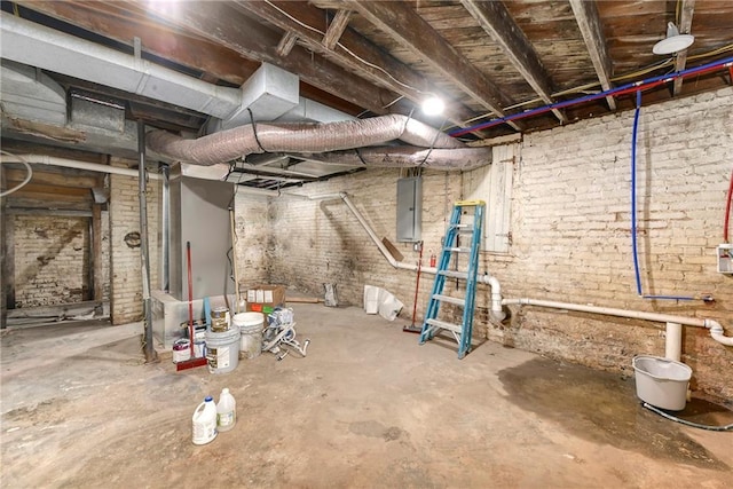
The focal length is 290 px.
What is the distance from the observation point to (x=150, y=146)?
3.12 m

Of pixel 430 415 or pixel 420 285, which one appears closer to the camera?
pixel 430 415

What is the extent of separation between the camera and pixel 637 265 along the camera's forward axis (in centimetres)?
262

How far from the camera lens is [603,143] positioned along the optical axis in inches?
112

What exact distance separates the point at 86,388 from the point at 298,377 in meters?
1.77

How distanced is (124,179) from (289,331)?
340cm

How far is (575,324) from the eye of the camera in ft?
9.86

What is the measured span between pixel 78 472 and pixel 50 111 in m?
2.64

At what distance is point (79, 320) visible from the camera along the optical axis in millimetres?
4387

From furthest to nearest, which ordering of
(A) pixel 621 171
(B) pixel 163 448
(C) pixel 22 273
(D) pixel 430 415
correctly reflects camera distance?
(C) pixel 22 273 → (A) pixel 621 171 → (D) pixel 430 415 → (B) pixel 163 448

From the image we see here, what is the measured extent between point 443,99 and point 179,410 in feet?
11.0

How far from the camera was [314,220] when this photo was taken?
20.5 feet

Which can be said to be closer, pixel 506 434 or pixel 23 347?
pixel 506 434

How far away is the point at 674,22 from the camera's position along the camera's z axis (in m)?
1.75

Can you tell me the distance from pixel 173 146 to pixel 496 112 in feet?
10.5

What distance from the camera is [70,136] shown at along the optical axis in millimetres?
2975

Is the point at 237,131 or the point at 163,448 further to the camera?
the point at 237,131

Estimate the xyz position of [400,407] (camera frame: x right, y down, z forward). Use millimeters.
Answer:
(263, 1265, 2225)

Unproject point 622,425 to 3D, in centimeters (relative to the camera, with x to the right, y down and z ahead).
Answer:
(182, 128, 203)

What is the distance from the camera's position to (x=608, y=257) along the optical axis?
2805mm

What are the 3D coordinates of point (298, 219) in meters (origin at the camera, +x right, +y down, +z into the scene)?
(-1.59, -0.59, 6.66)

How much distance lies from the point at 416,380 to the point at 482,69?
276 cm

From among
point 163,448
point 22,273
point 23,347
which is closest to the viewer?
point 163,448
